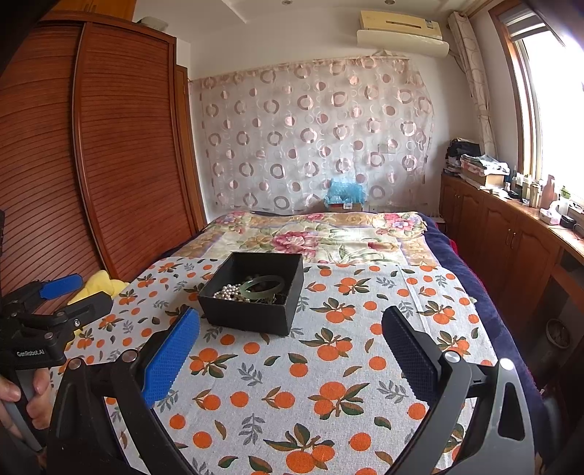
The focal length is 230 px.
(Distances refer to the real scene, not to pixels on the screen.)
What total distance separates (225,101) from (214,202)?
1.11 m

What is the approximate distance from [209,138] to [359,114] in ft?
4.93

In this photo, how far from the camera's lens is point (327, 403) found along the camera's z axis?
0.19 meters

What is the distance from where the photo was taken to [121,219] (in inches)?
32.84

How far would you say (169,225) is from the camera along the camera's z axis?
118.9 cm

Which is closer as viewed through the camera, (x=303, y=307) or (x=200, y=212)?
(x=303, y=307)

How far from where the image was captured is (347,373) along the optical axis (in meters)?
0.22

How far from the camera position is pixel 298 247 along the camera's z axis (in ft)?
3.73

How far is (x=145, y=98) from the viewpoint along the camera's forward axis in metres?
0.83

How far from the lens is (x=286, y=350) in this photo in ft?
0.87

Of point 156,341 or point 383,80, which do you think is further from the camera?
point 383,80

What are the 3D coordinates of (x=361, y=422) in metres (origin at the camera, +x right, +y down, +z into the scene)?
(0.070, 0.175, 0.164)

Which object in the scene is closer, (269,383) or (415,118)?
(269,383)

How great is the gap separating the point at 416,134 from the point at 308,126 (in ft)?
3.30

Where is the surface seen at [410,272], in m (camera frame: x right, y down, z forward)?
(0.223, 0.049, 0.377)

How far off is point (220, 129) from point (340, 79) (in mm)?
1267

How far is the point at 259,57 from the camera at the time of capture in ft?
5.29

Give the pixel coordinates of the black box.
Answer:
(256, 292)
